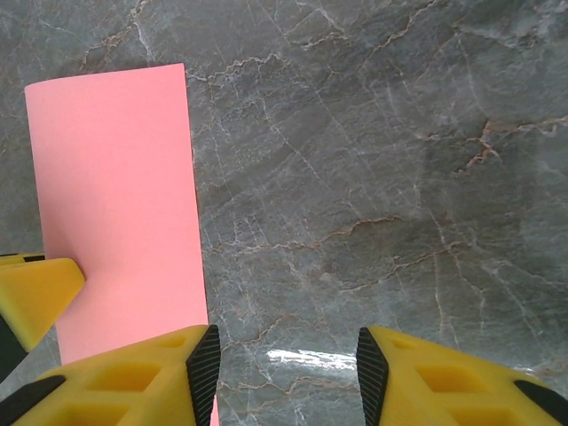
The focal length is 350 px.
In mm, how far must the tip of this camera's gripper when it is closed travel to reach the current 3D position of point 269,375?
60

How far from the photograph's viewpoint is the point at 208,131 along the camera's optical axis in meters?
0.14

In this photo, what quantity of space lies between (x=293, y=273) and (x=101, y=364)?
0.07m

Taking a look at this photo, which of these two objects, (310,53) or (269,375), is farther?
(269,375)

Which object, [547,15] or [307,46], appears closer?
[547,15]

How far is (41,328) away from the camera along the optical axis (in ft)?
0.46

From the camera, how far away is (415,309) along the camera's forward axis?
112 millimetres

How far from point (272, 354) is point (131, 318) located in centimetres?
8.1

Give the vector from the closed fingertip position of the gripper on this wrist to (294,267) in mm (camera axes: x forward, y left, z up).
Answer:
(37, -2, 14)

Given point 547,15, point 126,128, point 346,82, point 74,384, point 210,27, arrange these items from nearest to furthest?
point 74,384
point 547,15
point 346,82
point 210,27
point 126,128

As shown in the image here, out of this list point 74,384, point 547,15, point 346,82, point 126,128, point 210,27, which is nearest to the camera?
point 74,384

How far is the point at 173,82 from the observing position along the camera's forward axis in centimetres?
14.5

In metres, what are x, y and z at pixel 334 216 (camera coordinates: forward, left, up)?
(0.121, -0.016, -0.002)

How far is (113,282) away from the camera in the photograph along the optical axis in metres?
0.18

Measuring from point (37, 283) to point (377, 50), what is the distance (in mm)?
161

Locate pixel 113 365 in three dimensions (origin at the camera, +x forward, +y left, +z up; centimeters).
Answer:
(6.9, 3.5, -3.1)

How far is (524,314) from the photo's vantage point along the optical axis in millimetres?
99

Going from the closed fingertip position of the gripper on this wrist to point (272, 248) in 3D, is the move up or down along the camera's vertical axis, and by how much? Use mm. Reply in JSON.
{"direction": "up", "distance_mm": 20}

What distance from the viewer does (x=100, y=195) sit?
17.5cm

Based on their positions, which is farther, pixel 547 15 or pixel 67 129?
pixel 67 129

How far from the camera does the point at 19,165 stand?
20.6 cm

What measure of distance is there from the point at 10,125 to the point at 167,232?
135 millimetres

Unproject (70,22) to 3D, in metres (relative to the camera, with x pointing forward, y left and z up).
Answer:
(0.170, 0.107, 0.093)

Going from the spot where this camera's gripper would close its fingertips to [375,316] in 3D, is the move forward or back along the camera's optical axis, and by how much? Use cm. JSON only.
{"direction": "forward", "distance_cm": 2.6}

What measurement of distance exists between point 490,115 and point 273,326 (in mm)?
105

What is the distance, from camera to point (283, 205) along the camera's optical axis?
0.13m
